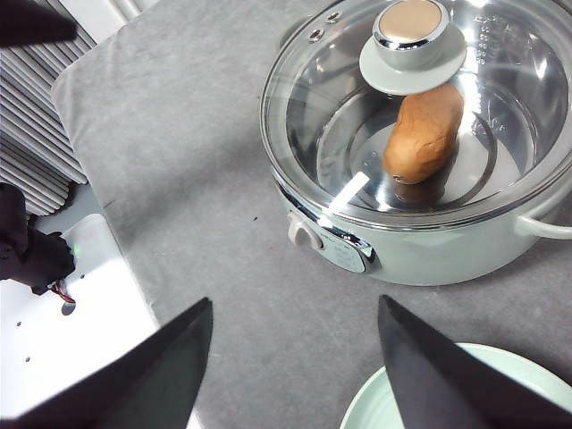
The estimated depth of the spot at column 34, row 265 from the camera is 0.460 m.
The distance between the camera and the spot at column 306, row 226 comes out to 0.313 m.
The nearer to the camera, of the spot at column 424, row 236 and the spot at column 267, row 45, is the spot at column 424, row 236.
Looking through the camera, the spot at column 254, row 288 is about 0.416 m away.
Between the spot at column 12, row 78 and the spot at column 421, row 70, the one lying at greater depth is the spot at column 12, row 78.
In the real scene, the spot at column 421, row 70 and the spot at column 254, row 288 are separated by 0.260 m, point to point.
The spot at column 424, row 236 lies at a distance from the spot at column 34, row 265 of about 0.429 m.
